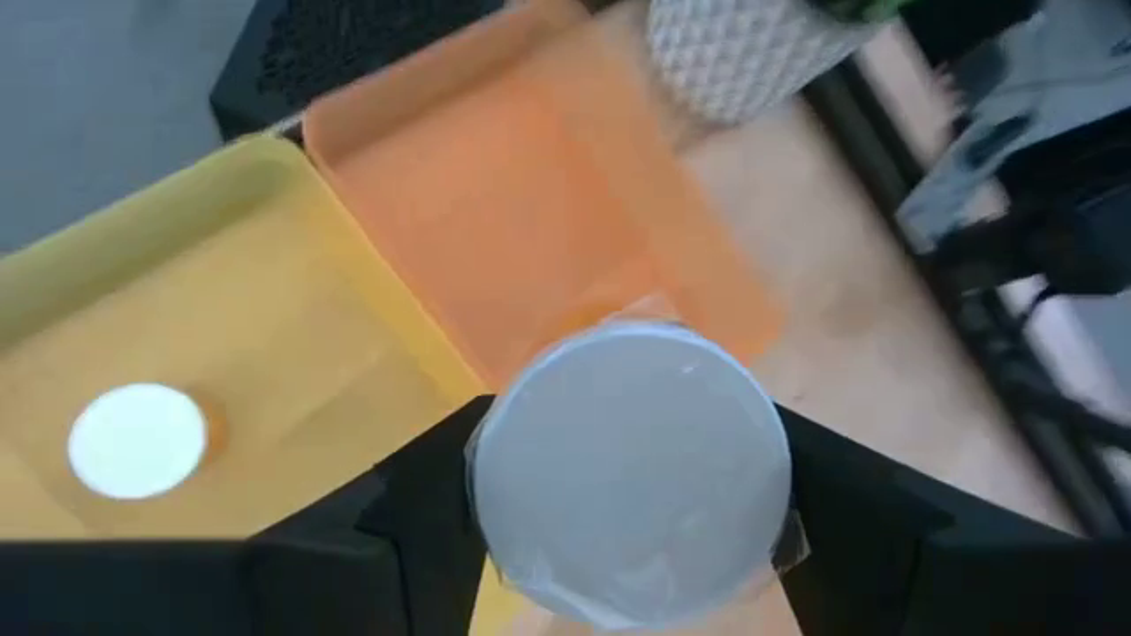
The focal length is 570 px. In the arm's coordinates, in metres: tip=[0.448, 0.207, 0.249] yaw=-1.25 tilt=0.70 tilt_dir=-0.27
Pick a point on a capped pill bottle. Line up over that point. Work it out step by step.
Capped pill bottle: at (630, 463)
Going straight down, the gripper lands at: (622, 423)
Error right in the image: about -0.013 m
Error up in the image: about -0.007 m
Image right, in the arm's axes = (cos(yaw), sin(yaw)) = (cos(-1.25), sin(-1.25)) = (0.315, -0.949)
Image up, in the arm's axes = (-sin(yaw), cos(yaw)) = (0.949, 0.315)
Move = error right * image right + error up * image up = -0.013 * (0.315, -0.949) + (-0.007) * (0.949, 0.315) = (-0.011, 0.010) m
New position = tip + move = (0.448, 0.207) + (-0.011, 0.010) = (0.437, 0.217) m
Distance to move = sqrt((-0.011)^2 + 0.010^2) = 0.015 m
Lined up already (within 0.02 m)? 0.015 < 0.02, so yes
